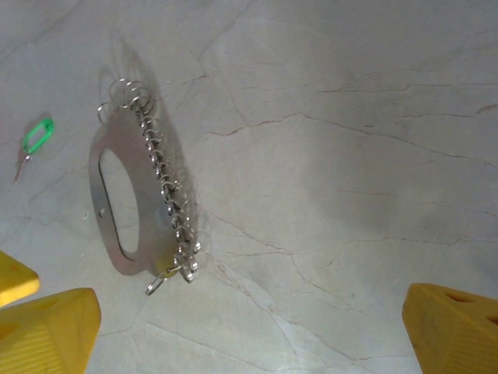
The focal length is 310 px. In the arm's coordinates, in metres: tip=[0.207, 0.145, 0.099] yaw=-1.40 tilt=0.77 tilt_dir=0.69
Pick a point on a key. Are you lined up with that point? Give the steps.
Key: at (28, 155)
Where the gripper would land if lowered straight down: (319, 277)
Gap right in the picture ≈ -0.306 m
Gap up in the picture ≈ 0.117 m
Picture right, in the arm's axes = (cos(yaw), sin(yaw)) = (cos(-1.40), sin(-1.40)) = (0.170, -0.985)
Picture up, in the arm's axes = (-sin(yaw), cos(yaw)) = (0.985, 0.170)
Move = gap right × picture right + gap up × picture up = -0.306 × (0.170, -0.985) + 0.117 × (0.985, 0.170) = (0.063, 0.321) m
New position = tip + move = (0.207, 0.145) + (0.063, 0.321) = (0.270, 0.466) m
Distance to move = √(0.063² + 0.321²) = 0.327 m
Lined up (within 0.02 m)? 0.327 ≥ 0.02, so no
